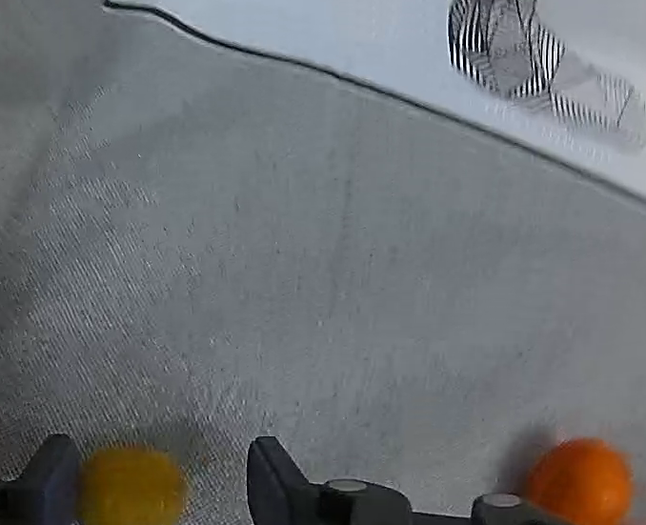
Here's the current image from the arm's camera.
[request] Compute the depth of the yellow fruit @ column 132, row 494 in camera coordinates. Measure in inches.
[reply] Approximately 6.7 inches.
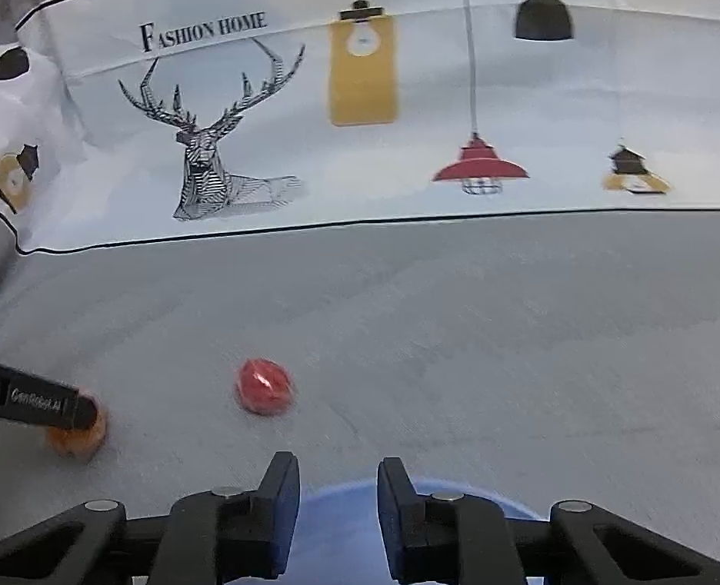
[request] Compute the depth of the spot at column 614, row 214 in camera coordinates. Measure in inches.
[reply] Approximately 16.8 inches.
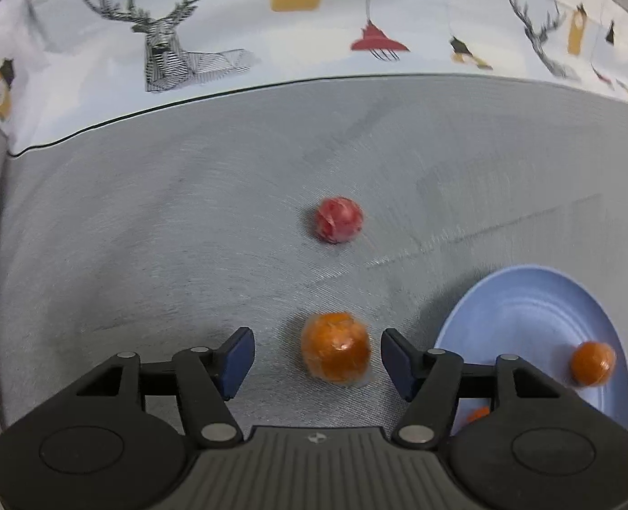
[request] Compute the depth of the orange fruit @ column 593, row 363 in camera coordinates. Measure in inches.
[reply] Approximately 6.8 inches.
